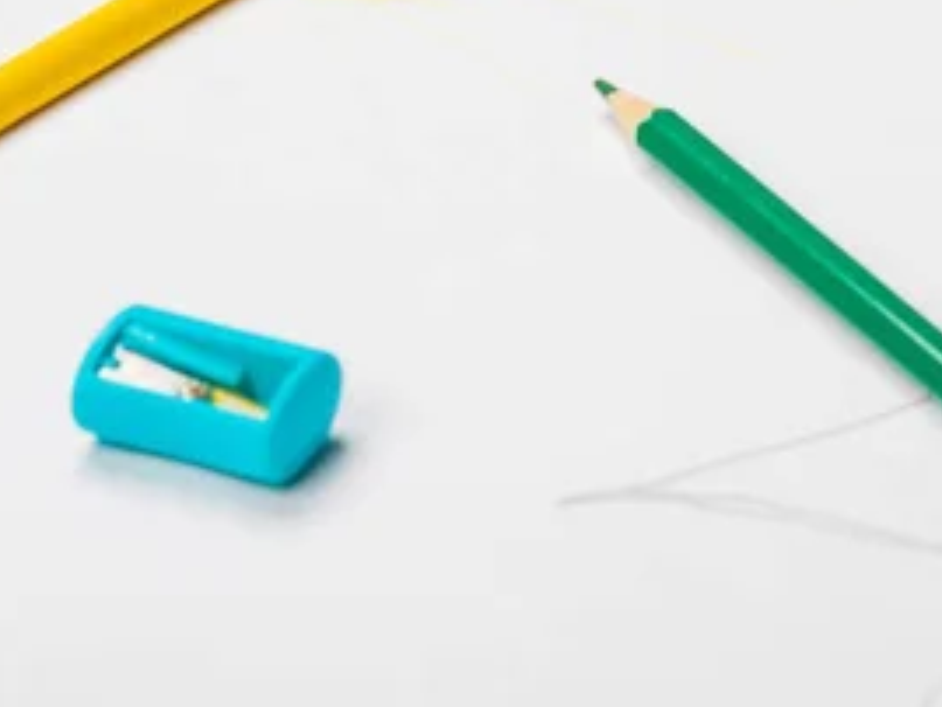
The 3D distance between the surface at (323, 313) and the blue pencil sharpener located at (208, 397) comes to 2 cm.
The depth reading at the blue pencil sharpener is 45 cm.
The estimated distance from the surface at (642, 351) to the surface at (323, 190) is 5 cm.
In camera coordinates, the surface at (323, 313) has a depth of 46 cm.
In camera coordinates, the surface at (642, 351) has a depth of 46 cm.
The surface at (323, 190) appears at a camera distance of 48 cm.
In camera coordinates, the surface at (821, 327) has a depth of 46 cm.
